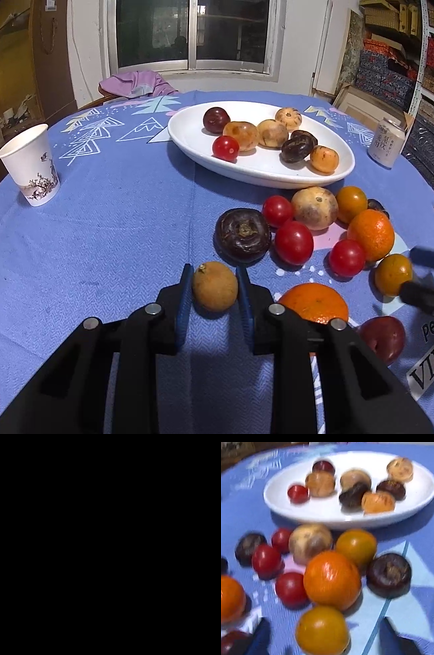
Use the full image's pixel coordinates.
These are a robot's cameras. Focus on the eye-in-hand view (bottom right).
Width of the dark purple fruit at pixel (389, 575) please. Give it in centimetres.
4.0 cm
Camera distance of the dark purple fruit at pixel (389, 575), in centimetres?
16.5 cm
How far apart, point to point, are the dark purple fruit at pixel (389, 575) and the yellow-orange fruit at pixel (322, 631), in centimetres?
7.6 cm
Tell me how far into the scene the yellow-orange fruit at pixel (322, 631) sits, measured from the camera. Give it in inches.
4.9 in
